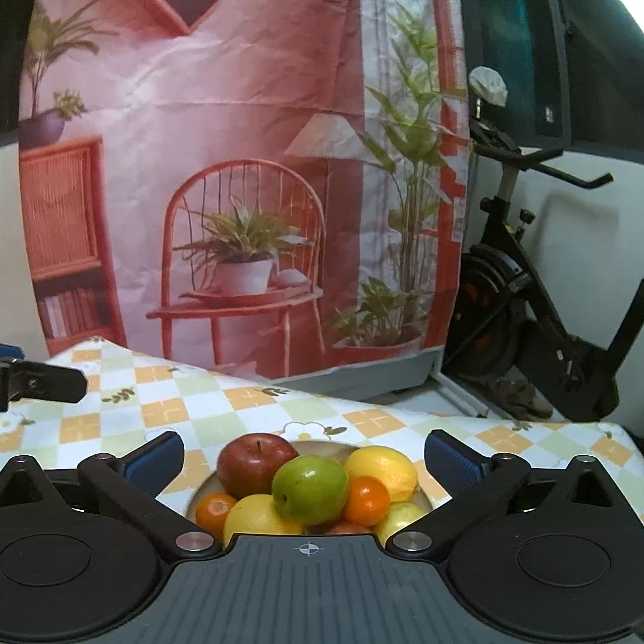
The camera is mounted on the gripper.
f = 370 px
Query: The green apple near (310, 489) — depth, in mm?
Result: About 212 mm.
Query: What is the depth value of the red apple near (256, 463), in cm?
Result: Looks like 27.1 cm.
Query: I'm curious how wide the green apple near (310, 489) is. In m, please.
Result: About 0.048 m, judging by the image.
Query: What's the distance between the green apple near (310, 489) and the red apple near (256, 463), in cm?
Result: Roughly 7.2 cm.
